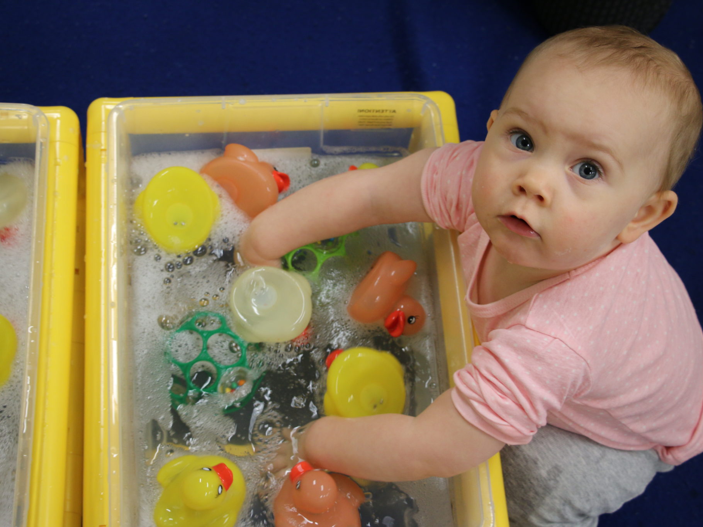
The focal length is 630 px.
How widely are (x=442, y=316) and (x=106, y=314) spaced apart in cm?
36

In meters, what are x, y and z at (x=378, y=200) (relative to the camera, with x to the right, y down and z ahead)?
(0.03, -0.07, 0.70)

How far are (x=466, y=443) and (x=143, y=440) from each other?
0.33 m

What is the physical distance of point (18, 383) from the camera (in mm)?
632

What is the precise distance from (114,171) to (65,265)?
0.38ft

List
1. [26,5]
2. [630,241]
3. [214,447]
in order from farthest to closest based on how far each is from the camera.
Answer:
[26,5] → [214,447] → [630,241]

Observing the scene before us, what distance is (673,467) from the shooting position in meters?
0.80

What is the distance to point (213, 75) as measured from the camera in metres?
1.07

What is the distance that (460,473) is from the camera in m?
0.60

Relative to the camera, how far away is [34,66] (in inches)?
40.7

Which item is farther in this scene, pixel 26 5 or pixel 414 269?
pixel 26 5

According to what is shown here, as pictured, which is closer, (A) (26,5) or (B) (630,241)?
(B) (630,241)

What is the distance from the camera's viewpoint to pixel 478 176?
1.65ft

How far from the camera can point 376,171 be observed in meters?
0.71

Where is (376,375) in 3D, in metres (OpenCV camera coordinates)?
(0.03, 0.12, 0.66)

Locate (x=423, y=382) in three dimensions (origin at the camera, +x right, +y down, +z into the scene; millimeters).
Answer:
(80, 132, 699)

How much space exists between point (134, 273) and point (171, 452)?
200 millimetres

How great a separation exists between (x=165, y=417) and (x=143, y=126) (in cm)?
34

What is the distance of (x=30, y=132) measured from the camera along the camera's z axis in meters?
0.68

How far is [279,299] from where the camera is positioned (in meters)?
0.69

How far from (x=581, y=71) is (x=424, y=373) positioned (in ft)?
1.22

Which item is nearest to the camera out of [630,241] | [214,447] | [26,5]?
[630,241]

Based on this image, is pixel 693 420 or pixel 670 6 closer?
pixel 693 420
